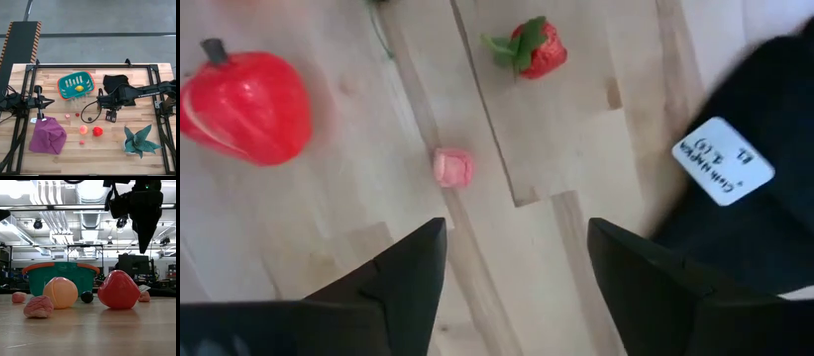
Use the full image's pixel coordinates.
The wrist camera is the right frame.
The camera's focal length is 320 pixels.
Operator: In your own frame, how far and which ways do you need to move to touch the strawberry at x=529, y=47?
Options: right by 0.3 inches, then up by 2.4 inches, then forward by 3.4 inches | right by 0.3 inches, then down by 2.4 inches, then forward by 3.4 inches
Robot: right by 0.3 inches, then up by 2.4 inches, then forward by 3.4 inches
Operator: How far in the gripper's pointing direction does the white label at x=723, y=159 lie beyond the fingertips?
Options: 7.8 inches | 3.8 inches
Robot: 3.8 inches
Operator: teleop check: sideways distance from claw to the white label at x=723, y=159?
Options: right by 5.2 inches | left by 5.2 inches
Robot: right by 5.2 inches
